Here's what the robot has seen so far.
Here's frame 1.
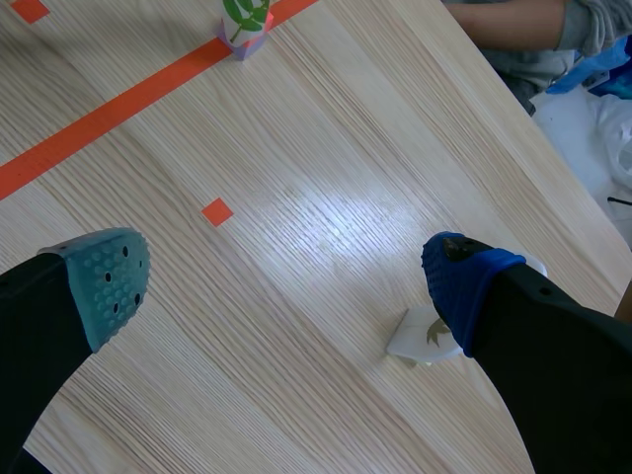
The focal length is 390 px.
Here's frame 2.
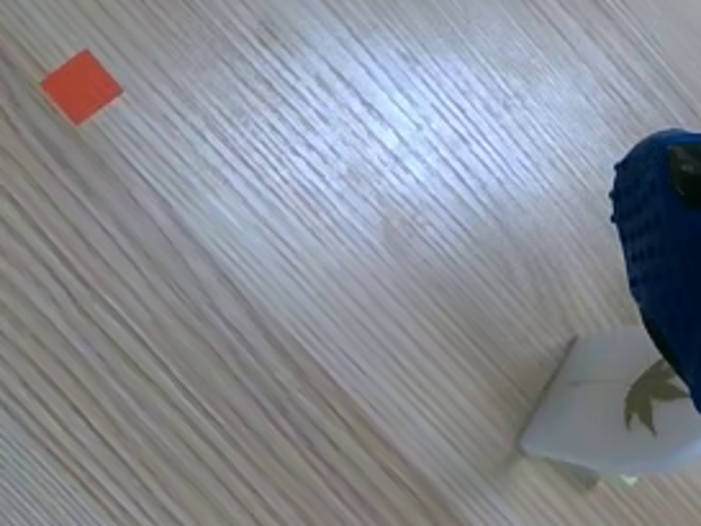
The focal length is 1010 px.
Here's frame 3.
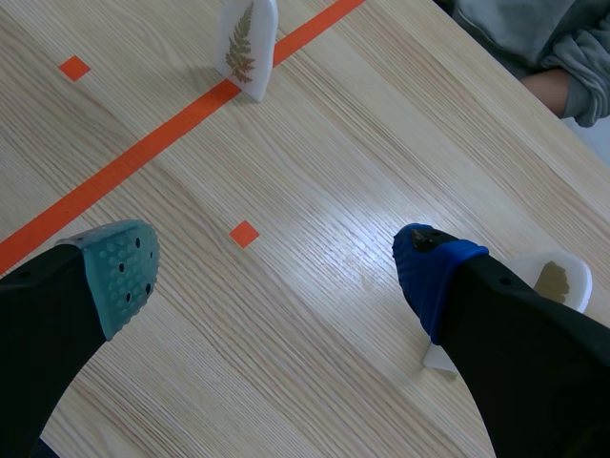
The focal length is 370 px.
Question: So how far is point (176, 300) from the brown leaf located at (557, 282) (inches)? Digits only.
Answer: 12.4

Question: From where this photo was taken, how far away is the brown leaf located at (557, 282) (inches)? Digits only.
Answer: 12.0

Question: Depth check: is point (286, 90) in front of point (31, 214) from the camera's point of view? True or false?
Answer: false

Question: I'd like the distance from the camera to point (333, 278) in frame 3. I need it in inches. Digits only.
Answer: 13.7

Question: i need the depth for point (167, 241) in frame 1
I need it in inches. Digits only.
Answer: 12.4

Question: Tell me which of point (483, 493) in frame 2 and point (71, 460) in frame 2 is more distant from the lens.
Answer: point (483, 493) in frame 2

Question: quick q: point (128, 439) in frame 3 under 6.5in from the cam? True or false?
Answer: false

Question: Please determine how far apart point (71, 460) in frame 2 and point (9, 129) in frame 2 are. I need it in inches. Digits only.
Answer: 4.2

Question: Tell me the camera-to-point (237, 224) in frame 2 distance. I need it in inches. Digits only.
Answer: 13.8

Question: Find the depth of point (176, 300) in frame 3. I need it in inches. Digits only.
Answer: 12.1

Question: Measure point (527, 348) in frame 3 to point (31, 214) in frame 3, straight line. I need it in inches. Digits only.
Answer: 13.9

